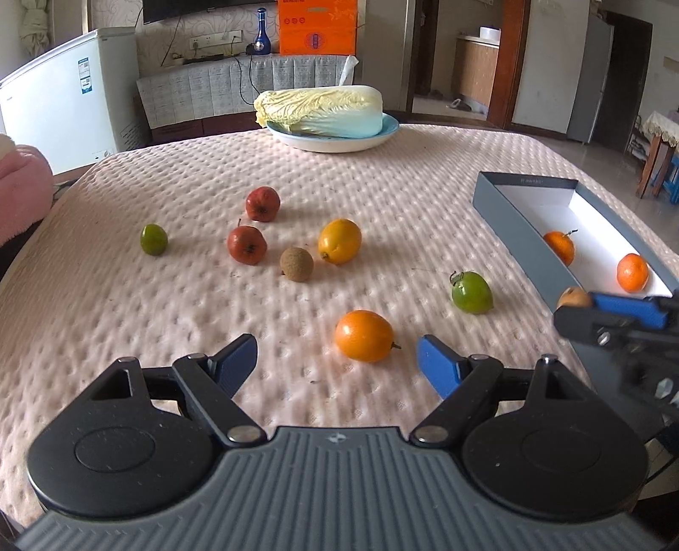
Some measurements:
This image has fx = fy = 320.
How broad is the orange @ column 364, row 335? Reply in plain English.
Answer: 3.1 centimeters or so.
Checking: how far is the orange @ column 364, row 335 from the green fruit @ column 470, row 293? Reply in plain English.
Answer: approx 8.5 centimeters
